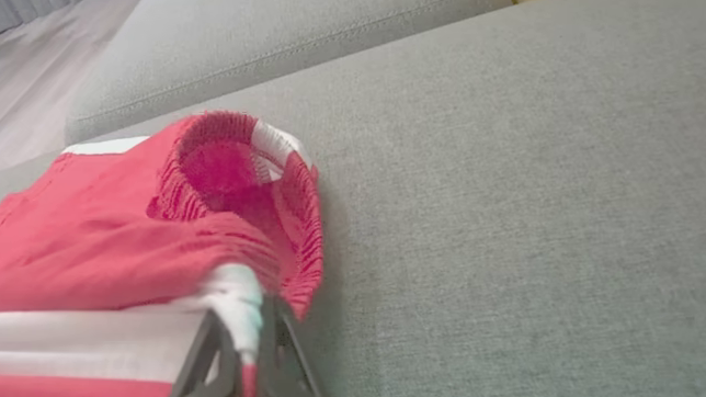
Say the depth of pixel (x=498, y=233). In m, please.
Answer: Measured from the camera, pixel (x=498, y=233) is 0.225 m away.
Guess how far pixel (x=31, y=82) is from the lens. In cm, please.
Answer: Looking through the camera, pixel (x=31, y=82) is about 226.0 cm away.
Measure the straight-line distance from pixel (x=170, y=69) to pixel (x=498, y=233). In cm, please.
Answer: The distance from pixel (x=170, y=69) to pixel (x=498, y=233) is 52.2 cm.
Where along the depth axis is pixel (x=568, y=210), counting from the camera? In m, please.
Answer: From where the picture was taken, pixel (x=568, y=210) is about 0.227 m away.
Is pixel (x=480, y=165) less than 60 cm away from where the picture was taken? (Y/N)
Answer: Y
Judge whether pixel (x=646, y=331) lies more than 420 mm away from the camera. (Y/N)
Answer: N
